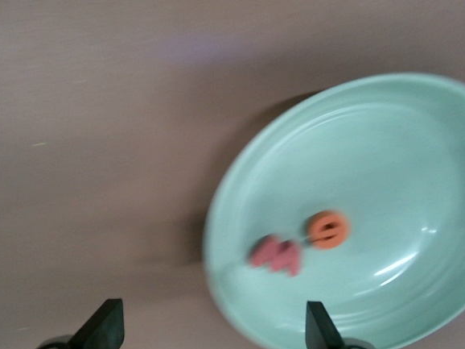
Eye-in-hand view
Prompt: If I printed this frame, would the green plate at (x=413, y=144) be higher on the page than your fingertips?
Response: yes

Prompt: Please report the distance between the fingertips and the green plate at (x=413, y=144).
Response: about 15.2 centimetres

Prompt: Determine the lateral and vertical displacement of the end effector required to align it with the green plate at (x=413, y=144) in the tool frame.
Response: 11.9 centimetres right, 8.7 centimetres up

